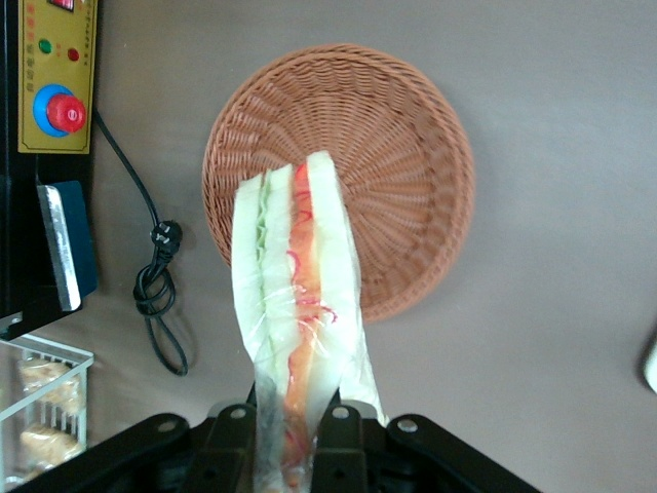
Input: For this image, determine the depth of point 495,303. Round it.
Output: ~46 cm
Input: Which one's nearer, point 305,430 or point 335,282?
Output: point 305,430
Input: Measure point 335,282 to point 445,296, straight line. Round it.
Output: ~34 cm
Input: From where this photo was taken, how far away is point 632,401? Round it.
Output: ~45 cm
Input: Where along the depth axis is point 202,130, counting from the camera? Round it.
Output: ~49 cm
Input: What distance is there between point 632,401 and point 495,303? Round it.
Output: ~19 cm
